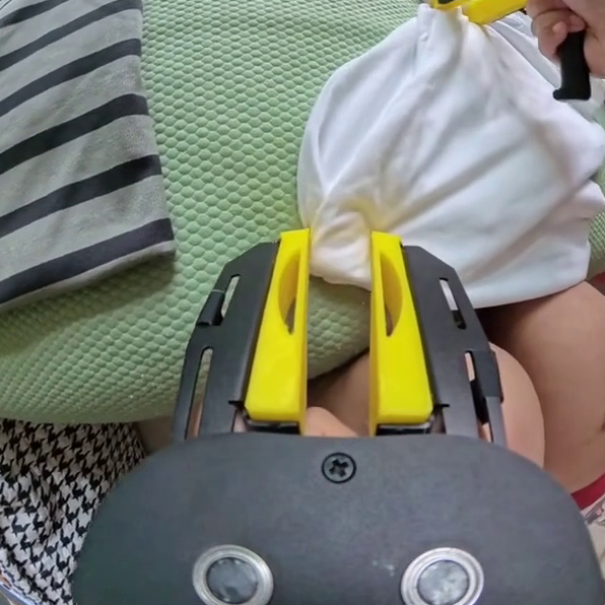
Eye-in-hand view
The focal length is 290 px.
camera-to-spot at x=237, y=194 distance: 17.1 cm
the spot at x=232, y=214 depth: 17.2 cm
excess range of the spot at x=152, y=444 relative to the spot at x=156, y=228: 51.4 cm
